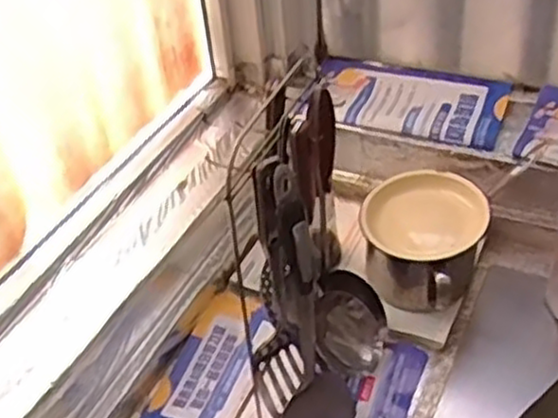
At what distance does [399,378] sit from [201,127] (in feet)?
1.428

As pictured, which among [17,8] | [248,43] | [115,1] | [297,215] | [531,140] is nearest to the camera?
[297,215]

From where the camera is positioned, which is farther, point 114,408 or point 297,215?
point 114,408

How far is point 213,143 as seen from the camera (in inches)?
40.21

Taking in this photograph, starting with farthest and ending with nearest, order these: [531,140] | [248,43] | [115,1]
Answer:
1. [248,43]
2. [531,140]
3. [115,1]

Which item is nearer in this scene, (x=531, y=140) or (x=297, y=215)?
(x=297, y=215)

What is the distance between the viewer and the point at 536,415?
788 mm

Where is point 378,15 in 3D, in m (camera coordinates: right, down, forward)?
(0.145, -0.281, 1.090)

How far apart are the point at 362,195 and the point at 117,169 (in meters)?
0.348

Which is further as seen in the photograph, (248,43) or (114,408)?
(248,43)

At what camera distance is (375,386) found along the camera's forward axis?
841mm

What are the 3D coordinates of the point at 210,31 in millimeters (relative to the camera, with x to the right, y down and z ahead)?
(-95, -248, 1057)

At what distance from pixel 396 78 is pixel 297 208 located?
0.497 m

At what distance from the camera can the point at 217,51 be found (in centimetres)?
107.8

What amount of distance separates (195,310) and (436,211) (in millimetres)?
322

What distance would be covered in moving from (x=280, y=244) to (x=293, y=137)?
0.293 ft

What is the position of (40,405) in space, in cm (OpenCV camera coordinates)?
(-22.5, 18.6, 71.8)

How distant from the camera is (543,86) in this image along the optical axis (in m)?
0.984

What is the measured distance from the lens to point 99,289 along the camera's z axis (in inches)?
32.08

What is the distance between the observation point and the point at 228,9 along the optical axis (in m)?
1.045

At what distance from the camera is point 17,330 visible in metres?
0.765

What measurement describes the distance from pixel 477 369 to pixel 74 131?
0.536 metres

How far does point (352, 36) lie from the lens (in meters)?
1.128
